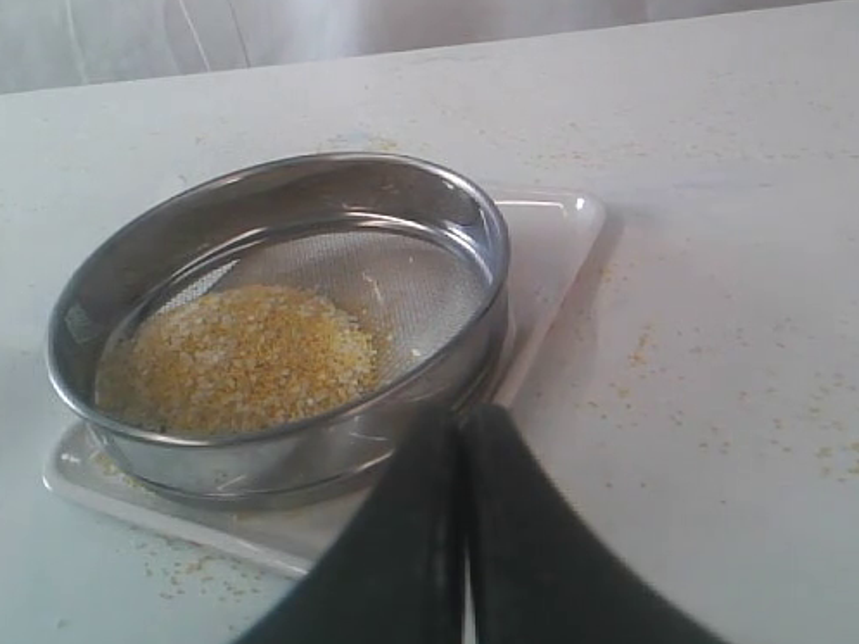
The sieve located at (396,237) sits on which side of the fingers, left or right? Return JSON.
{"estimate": "left"}

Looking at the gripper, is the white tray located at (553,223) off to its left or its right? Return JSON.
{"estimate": "right"}

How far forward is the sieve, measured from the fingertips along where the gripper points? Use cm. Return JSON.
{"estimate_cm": 34.1}

